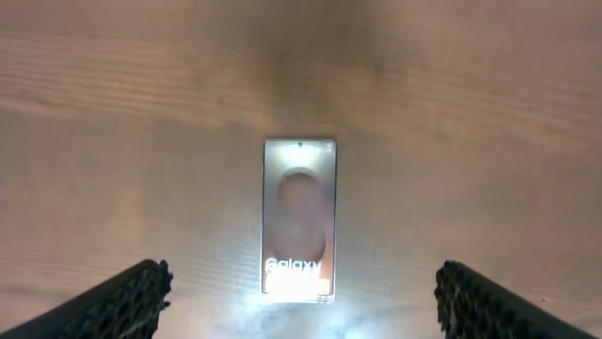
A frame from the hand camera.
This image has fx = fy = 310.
Question: how far r the fingers from the phone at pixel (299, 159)
1: 0.23 m
2: 0.36 m
3: 0.57 m
Answer: 1

